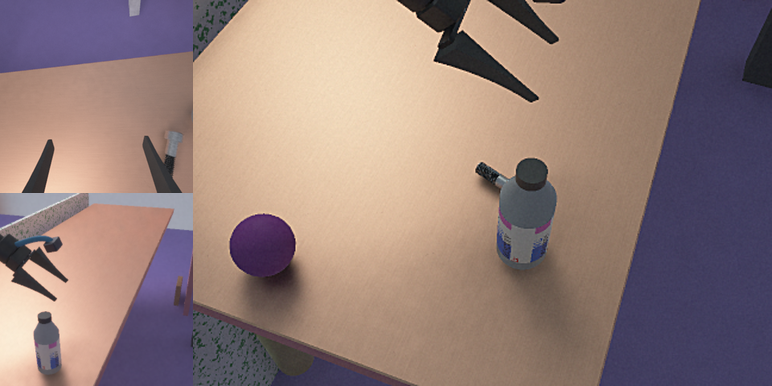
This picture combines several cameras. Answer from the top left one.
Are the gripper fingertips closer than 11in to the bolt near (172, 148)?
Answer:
Yes.
